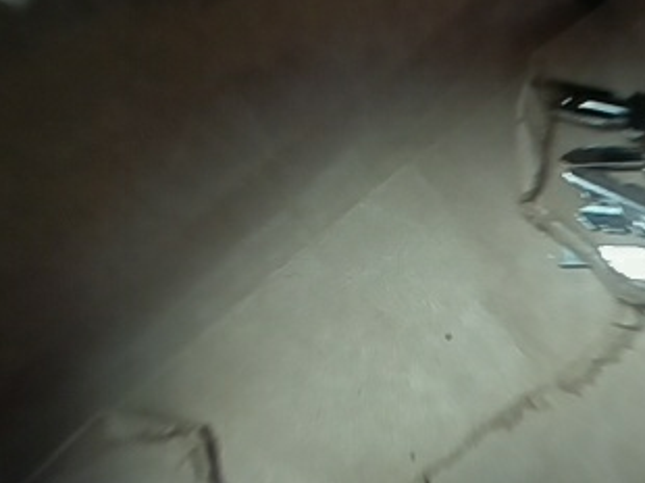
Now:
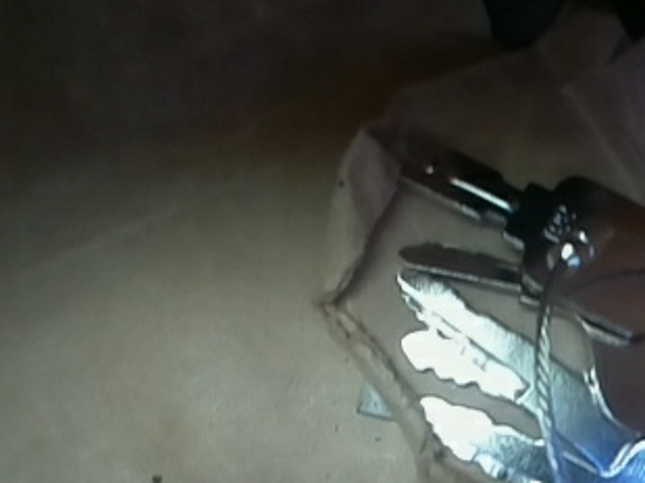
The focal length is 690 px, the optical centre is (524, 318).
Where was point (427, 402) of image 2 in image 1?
[603, 249]
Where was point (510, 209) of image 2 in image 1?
[627, 111]
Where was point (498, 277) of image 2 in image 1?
[629, 159]
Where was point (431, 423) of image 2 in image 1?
[608, 261]
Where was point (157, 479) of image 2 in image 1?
[448, 337]
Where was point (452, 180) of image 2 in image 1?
[581, 104]
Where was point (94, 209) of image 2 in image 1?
[357, 182]
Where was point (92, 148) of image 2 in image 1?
[346, 143]
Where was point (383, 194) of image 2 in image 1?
[544, 123]
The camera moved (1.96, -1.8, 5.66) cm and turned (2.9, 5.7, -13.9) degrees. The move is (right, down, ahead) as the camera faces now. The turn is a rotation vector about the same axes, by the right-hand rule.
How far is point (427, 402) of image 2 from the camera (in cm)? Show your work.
Same point in image 1: (603, 249)
Lens distortion: small
With the camera's turn undone = (603, 249) rotated by (-2.9, -5.7, 13.9) degrees = (544, 297)
Shift in x = 544 - 427 = 117 px
Pixels from centre = 544 - 524 = 20 px
Depth = (focal length · move right - pixels from centre · move ahead) / shift = (690 · 1.96 - 20 · 5.66) / 117 = (1352.4 - 113.2) / 117 = 1239.2 / 117 = 10.6 cm
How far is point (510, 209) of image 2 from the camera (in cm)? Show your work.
Same point in image 1: (627, 111)
Lens distortion: small
With the camera's turn undone = (627, 111) rotated by (-2.9, -5.7, 13.9) degrees = (599, 172)
Shift in x = 599 - 510 = 89 px
Pixels from centre = 599 - 524 = 75 px
Depth = (focal length · move right - pixels from centre · move ahead) / shift = (690 · 1.96 - 75 · 5.66) / 89 = (1352.4 - 424.5) / 89 = 927.9 / 89 = 10.4 cm
